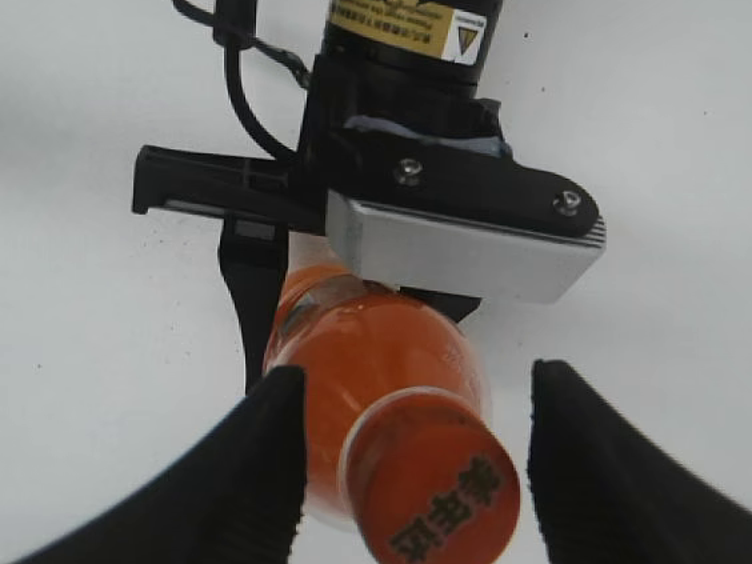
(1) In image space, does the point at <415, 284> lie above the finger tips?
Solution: yes
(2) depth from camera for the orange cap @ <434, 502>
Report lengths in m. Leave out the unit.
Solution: 0.111
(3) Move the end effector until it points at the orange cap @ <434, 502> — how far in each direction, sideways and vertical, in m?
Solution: 0.001 right / 0.008 down
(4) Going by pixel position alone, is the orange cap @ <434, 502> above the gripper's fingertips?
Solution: no
